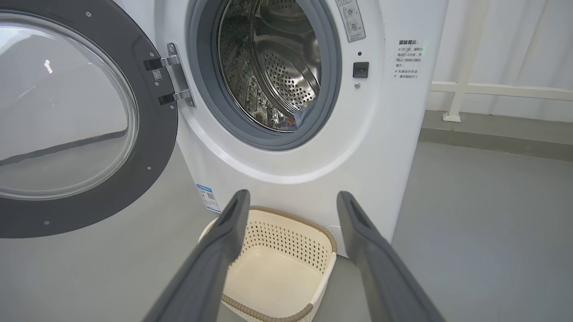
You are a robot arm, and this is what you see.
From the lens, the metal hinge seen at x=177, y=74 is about 47.1 centimetres away.
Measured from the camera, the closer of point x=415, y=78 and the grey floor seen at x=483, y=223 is point x=415, y=78.
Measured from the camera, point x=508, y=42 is 78.9 centimetres away.
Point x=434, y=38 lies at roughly 25.4 centimetres from the camera.
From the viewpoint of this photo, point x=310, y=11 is 30.6 centimetres away.
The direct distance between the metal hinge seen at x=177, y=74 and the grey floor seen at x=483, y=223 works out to 88.8 centimetres.
